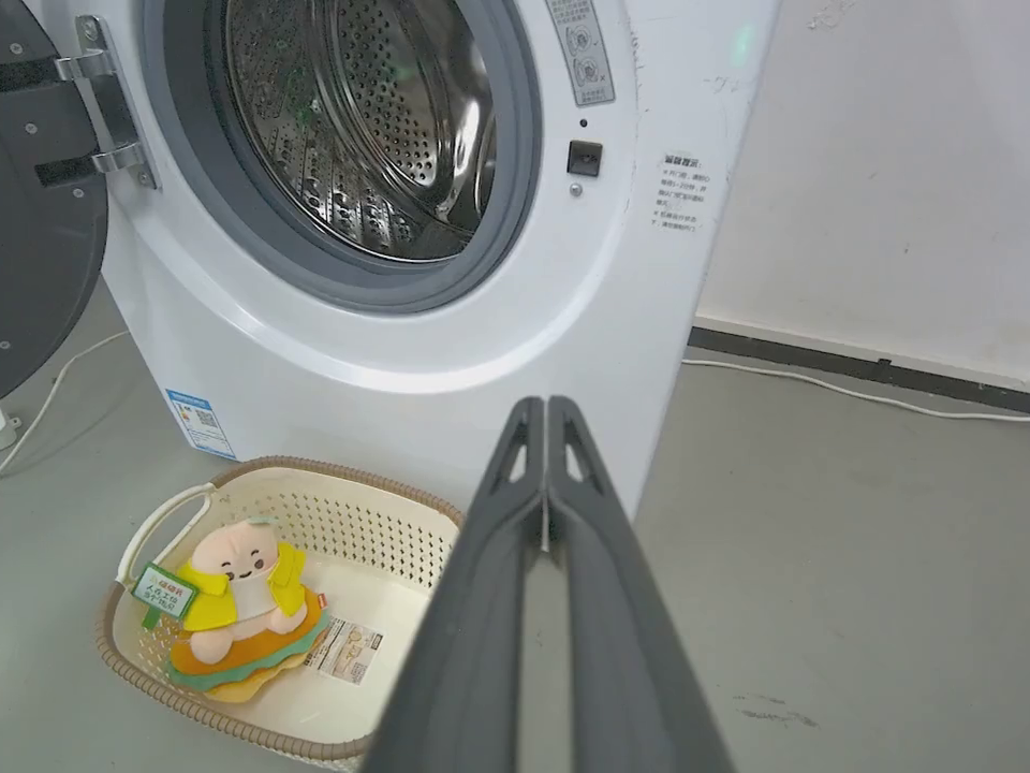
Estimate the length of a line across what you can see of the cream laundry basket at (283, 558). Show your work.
Physical size ~ 24.7 cm
Endpoints: (215, 728), (322, 464)
Size in the image = sqrt((322 - 215)**2 + (728 - 464)**2) = 285 px
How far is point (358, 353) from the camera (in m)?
0.532
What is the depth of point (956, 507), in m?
0.729
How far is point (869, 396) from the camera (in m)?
0.898
